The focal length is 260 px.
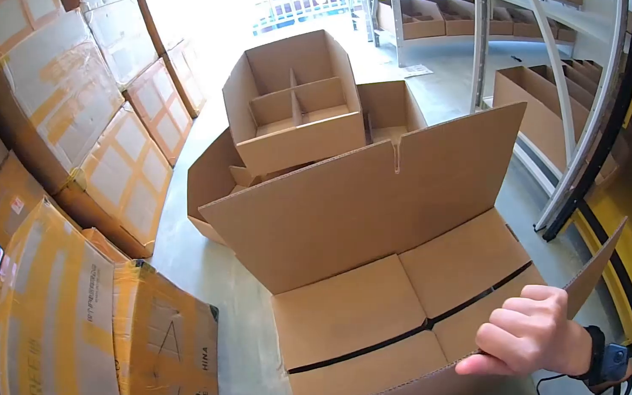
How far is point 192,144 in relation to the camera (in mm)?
1423

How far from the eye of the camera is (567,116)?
39.2 cm

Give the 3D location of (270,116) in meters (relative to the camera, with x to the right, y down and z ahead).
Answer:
(-0.155, -0.271, 0.845)

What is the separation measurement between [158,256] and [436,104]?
141.7cm

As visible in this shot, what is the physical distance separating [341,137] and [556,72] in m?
0.585

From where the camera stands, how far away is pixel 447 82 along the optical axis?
1269 millimetres

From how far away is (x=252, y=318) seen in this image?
2.181 ft

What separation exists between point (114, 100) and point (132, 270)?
2.744 ft

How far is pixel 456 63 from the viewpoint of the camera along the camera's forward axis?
1.408m

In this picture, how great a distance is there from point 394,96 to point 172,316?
1.023 m

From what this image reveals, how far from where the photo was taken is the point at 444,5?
149.5 centimetres

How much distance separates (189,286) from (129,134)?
27.12 inches

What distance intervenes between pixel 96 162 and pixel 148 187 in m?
0.321

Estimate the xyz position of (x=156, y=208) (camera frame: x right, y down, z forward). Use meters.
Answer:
(-0.732, 0.052, 1.034)

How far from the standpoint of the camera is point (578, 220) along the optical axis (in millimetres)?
468

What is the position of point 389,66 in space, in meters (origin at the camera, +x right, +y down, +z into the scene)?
(0.500, -0.915, 1.605)

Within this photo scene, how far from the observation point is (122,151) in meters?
0.835

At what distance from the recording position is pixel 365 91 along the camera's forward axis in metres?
1.020
